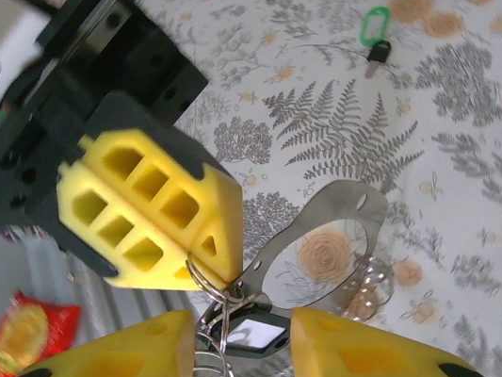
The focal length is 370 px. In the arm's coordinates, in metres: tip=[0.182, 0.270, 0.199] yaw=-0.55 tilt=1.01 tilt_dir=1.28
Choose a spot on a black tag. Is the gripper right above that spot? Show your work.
Black tag: pixel (259, 331)
Spot straight below the gripper: (348, 365)
Error right in the picture ≈ -0.009 m
Error up in the picture ≈ 0.004 m
Picture right, in the arm's axes = (cos(yaw), sin(yaw)) = (cos(-0.55), sin(-0.55)) = (0.853, -0.523)
Picture up, in the arm's axes = (-sin(yaw), cos(yaw)) = (0.523, 0.853)
Move = error right × picture right + error up × picture up = -0.009 × (0.853, -0.523) + 0.004 × (0.523, 0.853) = (-0.006, 0.008) m
Target = tip + move = (0.182, 0.270) + (-0.006, 0.008) = (0.176, 0.278) m
Distance to move = √((-0.006)² + 0.008²) = 0.010 m
Lined up (within 0.02 m)? 0.010 < 0.02, so yes
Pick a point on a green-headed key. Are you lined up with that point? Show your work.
Green-headed key: pixel (373, 28)
Spot straight below the gripper: (348, 365)
Error right in the picture ≈ 0.072 m
Error up in the picture ≈ 0.287 m
Picture right, in the arm's axes = (cos(yaw), sin(yaw)) = (cos(-0.55), sin(-0.55)) = (0.853, -0.523)
Picture up, in the arm's axes = (-sin(yaw), cos(yaw)) = (0.523, 0.853)
Move = error right × picture right + error up × picture up = 0.072 × (0.853, -0.523) + 0.287 × (0.523, 0.853) = (0.212, 0.207) m
Target = tip + move = (0.182, 0.270) + (0.212, 0.207) = (0.394, 0.477) m
Distance to move = √(0.212² + 0.207²) = 0.296 m
Lined up (within 0.02 m)? 0.296 ≥ 0.02, so no
